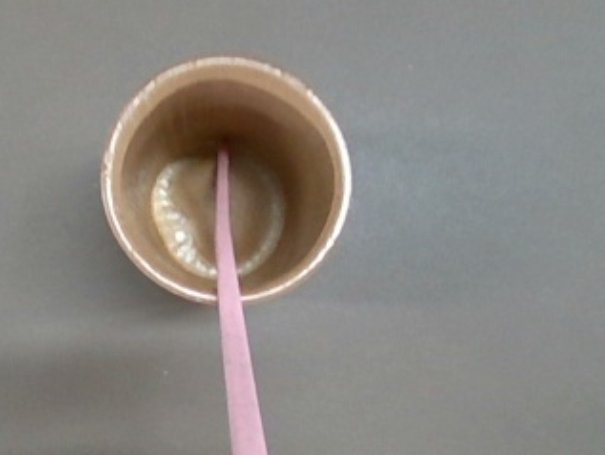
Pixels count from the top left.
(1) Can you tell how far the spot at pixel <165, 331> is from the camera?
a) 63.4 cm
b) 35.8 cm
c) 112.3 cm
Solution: b
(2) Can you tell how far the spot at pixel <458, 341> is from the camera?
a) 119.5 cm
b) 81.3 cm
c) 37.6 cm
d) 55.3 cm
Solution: c
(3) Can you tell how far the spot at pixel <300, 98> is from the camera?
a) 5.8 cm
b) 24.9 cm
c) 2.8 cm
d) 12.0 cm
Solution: b
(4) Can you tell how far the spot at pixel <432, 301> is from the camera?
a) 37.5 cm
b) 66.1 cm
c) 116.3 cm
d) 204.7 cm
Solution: a
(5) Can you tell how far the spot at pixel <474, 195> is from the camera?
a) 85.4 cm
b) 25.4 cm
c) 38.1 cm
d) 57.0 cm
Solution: c
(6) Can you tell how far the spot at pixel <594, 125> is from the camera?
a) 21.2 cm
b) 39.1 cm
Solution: b
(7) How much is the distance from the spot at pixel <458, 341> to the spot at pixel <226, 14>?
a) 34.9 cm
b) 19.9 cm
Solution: b
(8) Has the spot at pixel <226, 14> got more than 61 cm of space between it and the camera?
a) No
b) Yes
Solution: a
